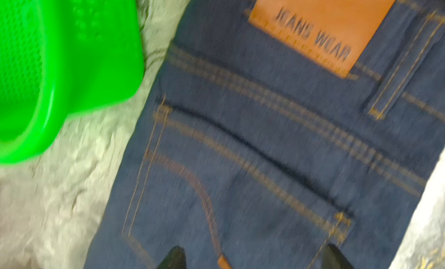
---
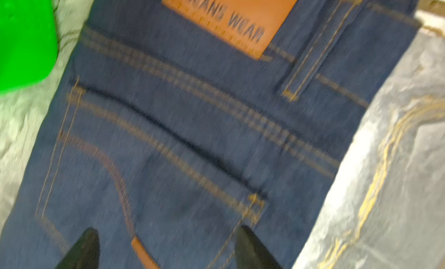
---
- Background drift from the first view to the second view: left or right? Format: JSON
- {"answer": "left"}
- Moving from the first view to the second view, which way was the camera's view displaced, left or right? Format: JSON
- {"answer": "right"}
